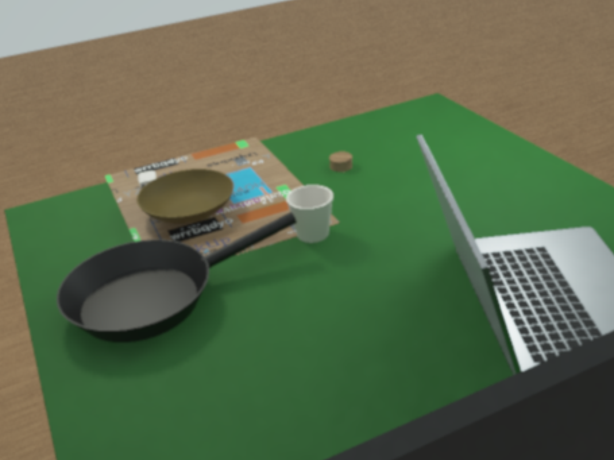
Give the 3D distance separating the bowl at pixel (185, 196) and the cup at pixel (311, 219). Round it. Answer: about 33 centimeters
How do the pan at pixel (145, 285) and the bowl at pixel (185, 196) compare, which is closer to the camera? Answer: the pan
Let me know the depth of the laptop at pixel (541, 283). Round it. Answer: about 106 centimeters
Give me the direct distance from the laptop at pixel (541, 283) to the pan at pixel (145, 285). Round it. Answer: about 64 centimeters
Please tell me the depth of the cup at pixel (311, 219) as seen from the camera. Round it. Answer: about 119 centimeters
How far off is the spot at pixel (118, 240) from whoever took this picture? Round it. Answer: about 129 centimeters
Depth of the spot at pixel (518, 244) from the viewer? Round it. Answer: about 115 centimeters
